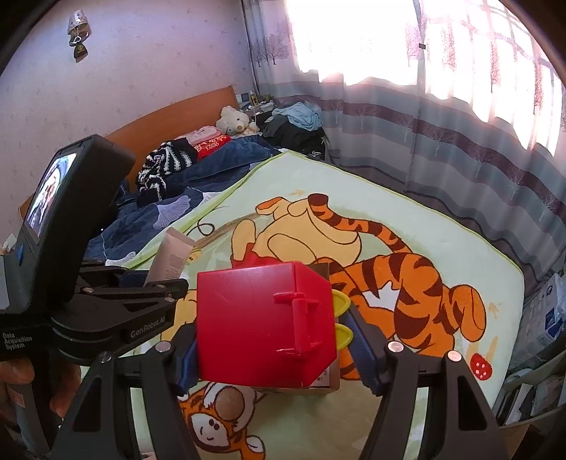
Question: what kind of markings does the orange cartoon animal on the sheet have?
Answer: it has dark stripes across its orange body.

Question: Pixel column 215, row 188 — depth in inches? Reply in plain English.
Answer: The distance between the camera and pixel column 215, row 188 comes out to 38.5 inches.

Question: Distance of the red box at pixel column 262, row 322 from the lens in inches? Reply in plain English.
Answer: In camera coordinates, the red box at pixel column 262, row 322 has a depth of 3.1 inches.

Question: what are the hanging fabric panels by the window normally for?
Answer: they're curtains, used to block light and give some privacy.

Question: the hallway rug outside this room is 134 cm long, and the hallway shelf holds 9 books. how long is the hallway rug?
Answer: 134 cm long

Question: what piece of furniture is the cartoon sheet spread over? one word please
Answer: bed

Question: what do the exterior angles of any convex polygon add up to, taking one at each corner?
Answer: they always add up to 360 degrees.

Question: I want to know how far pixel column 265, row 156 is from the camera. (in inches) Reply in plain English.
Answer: The z-distance from the camera to pixel column 265, row 156 is 44.3 inches.

